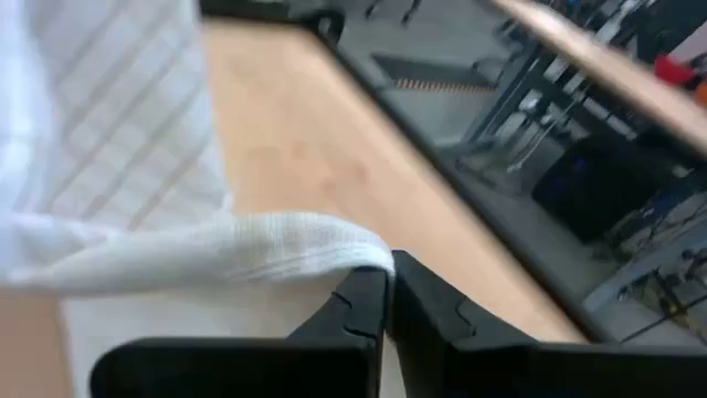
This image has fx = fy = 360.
(1) I need to know which of pixel (580, 103) and pixel (330, 203) is farther from the camera.
Solution: pixel (580, 103)
(2) Of pixel (375, 137) and pixel (643, 266), which sits deeper in the scene?
Solution: pixel (643, 266)
(3) Can you tell me which is farther away, pixel (651, 142) or pixel (362, 206)?
Solution: pixel (651, 142)
(4) Determine the distance from pixel (330, 203) to pixel (651, 142). In metres, please.
Solution: 2.52
(5) what's the real distance pixel (519, 17) to pixel (362, 206)
In metres, please.
Solution: 1.82
(6) Pixel (643, 266) is how far from pixel (375, 137)? In metres, please.
Solution: 2.02
(7) Estimate depth: pixel (519, 17). In metres, please.
Solution: 1.77
